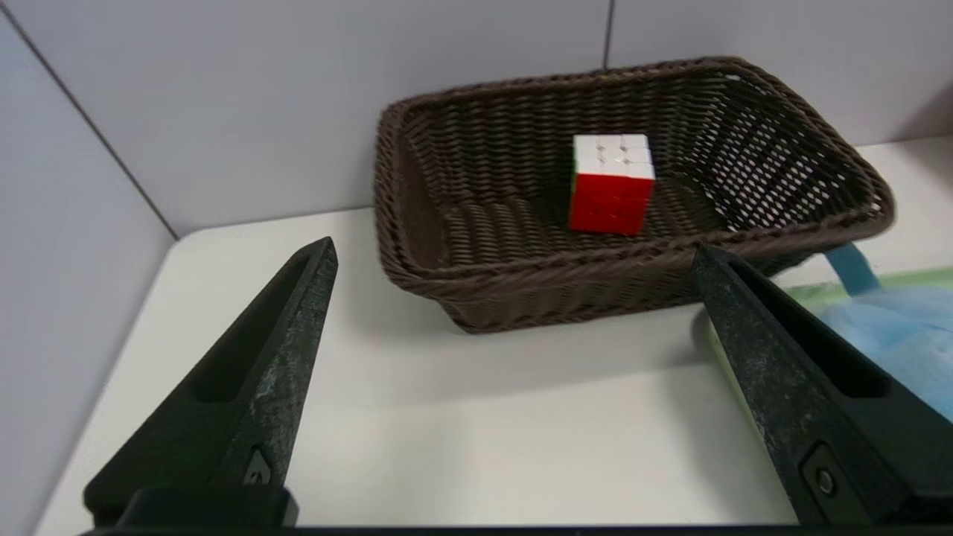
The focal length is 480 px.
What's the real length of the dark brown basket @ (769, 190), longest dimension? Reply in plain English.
The true length of the dark brown basket @ (769, 190), not its pixel size, is 29.9 cm.
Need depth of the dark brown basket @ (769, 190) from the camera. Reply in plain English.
From the lens, the dark brown basket @ (769, 190) is about 35.0 cm away.
